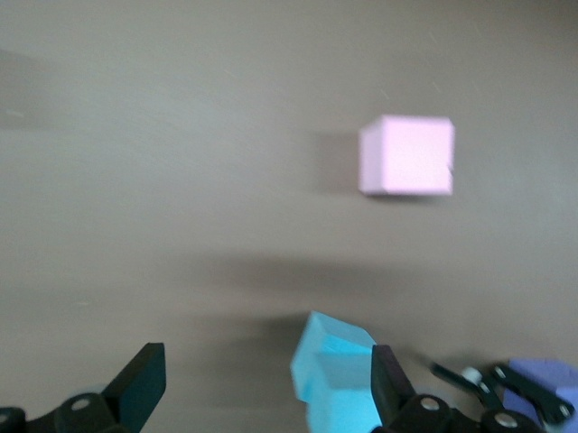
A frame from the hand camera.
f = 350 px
<question>What's the planar correction from the current tool axis to the block at [406, 151], in centimetres? Number only. Positive means left and up.</question>
<answer>-10.6, 10.9</answer>
<question>Report the distance the block at [406, 151] lies ahead of the fingertips along the gripper's heading. (in centimetres) Number only.</question>
<answer>13.8</answer>
